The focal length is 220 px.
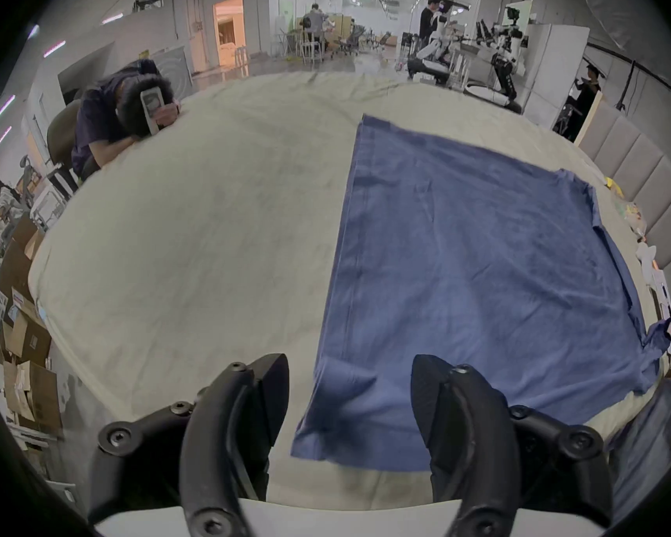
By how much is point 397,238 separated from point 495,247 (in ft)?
0.393

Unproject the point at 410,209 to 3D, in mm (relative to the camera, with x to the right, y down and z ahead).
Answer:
(85, -66, 238)

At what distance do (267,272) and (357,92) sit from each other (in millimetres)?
579

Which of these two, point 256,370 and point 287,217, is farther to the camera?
point 287,217

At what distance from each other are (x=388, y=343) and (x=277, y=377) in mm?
96

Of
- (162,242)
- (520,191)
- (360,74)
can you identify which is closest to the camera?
(162,242)

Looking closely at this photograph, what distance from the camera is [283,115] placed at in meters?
0.391

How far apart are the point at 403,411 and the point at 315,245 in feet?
0.533

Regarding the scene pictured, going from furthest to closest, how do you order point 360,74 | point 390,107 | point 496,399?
1. point 360,74
2. point 390,107
3. point 496,399

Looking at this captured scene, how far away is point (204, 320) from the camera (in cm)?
17.4

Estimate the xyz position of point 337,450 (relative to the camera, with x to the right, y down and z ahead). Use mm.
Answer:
(-1, 126, 122)

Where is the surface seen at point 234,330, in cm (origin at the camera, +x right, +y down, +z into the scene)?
(-8.4, 5.2, 17.1)

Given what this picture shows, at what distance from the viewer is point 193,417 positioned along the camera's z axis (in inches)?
2.02

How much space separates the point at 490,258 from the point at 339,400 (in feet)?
0.672

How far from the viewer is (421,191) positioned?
0.255 m

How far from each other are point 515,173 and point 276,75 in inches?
36.97

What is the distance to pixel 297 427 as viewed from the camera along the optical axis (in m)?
0.133

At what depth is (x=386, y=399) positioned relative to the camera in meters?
0.139

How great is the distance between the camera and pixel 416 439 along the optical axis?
12.3 cm

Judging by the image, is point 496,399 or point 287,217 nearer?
point 496,399

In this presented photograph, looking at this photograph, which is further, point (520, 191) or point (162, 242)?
point (520, 191)

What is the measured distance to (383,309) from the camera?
0.178 meters

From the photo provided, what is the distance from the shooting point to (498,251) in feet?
0.682
